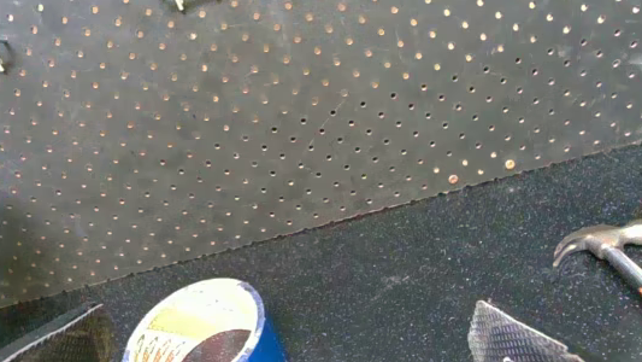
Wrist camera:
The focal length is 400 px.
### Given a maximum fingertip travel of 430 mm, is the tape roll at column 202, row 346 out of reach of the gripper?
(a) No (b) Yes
(a)

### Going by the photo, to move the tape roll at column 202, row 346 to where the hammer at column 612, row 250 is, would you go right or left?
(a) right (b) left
(a)

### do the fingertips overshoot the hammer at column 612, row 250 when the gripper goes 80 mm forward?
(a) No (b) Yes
(a)

